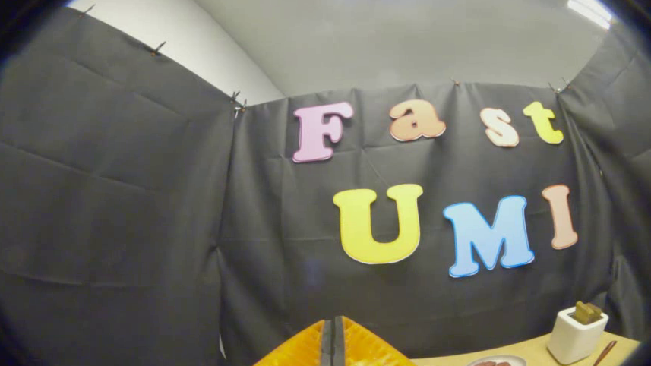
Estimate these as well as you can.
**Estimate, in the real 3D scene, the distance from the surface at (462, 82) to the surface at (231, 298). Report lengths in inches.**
65.3

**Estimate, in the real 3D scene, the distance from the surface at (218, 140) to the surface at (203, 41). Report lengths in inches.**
56.5

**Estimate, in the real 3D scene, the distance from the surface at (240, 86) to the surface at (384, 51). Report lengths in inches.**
61.0

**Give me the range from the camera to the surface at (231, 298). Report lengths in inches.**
35.6

